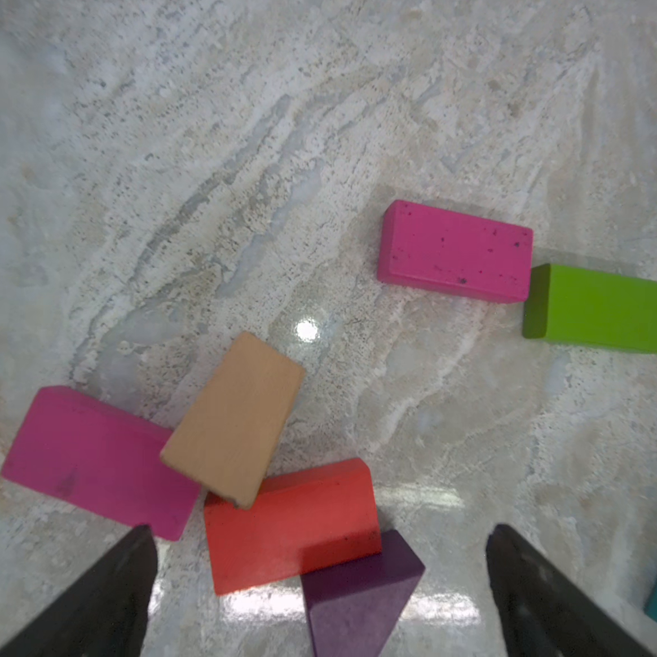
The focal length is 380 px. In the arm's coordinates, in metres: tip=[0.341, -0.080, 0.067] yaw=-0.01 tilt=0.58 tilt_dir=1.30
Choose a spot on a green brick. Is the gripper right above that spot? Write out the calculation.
Green brick: pixel (596, 309)
Going straight down, the gripper lands at: (305, 485)
Offset right in the picture ~ 0.121 m
Offset up in the picture ~ 0.061 m
Picture right, in the arm's axes = (cos(yaw), sin(yaw)) = (cos(-0.01), sin(-0.01)) = (1.000, -0.010)
Picture up, in the arm's axes = (-sin(yaw), cos(yaw)) = (0.010, 1.000)
Move = offset right * picture right + offset up * picture up = 0.121 * (1.000, -0.010) + 0.061 * (0.010, 1.000) = (0.122, 0.060) m
Target = tip + move = (0.341, -0.080) + (0.122, 0.060) = (0.463, -0.020) m
Distance to move = sqrt(0.122**2 + 0.060**2) = 0.136 m
Lined up (within 0.02 m)? 0.136 >= 0.02, so no
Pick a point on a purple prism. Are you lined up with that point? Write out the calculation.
Purple prism: pixel (362, 600)
Going straight down, the gripper lands at: (305, 485)
Offset right in the picture ~ 0.017 m
Offset up in the picture ~ -0.033 m
Picture right, in the arm's axes = (cos(yaw), sin(yaw)) = (cos(-0.01), sin(-0.01)) = (1.000, -0.010)
Picture up, in the arm's axes = (-sin(yaw), cos(yaw)) = (0.010, 1.000)
Move = offset right * picture right + offset up * picture up = 0.017 * (1.000, -0.010) + (-0.033) * (0.010, 1.000) = (0.017, -0.033) m
Target = tip + move = (0.341, -0.080) + (0.017, -0.033) = (0.358, -0.113) m
Distance to move = sqrt(0.017**2 + (-0.033)**2) = 0.037 m
Lined up (within 0.02 m)? 0.037 >= 0.02, so no
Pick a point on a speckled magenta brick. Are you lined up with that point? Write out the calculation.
Speckled magenta brick: pixel (455, 252)
Going straight down, the gripper lands at: (305, 485)
Offset right in the picture ~ 0.058 m
Offset up in the picture ~ 0.082 m
Picture right, in the arm's axes = (cos(yaw), sin(yaw)) = (cos(-0.01), sin(-0.01)) = (1.000, -0.010)
Picture up, in the arm's axes = (-sin(yaw), cos(yaw)) = (0.010, 1.000)
Move = offset right * picture right + offset up * picture up = 0.058 * (1.000, -0.010) + 0.082 * (0.010, 1.000) = (0.059, 0.081) m
Target = tip + move = (0.341, -0.080) + (0.059, 0.081) = (0.400, 0.001) m
Distance to move = sqrt(0.059**2 + 0.081**2) = 0.100 m
Lined up (within 0.02 m)? 0.100 >= 0.02, so no
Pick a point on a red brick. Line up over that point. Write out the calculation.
Red brick: pixel (291, 525)
Going straight down, the gripper lands at: (305, 485)
Offset right in the picture ~ -0.005 m
Offset up in the picture ~ -0.013 m
Picture right, in the arm's axes = (cos(yaw), sin(yaw)) = (cos(-0.01), sin(-0.01)) = (1.000, -0.010)
Picture up, in the arm's axes = (-sin(yaw), cos(yaw)) = (0.010, 1.000)
Move = offset right * picture right + offset up * picture up = -0.005 * (1.000, -0.010) + (-0.013) * (0.010, 1.000) = (-0.005, -0.013) m
Target = tip + move = (0.341, -0.080) + (-0.005, -0.013) = (0.336, -0.093) m
Distance to move = sqrt((-0.005)**2 + (-0.013)**2) = 0.014 m
Lined up before moving (within 0.02 m)? 0.014 < 0.02, so yes
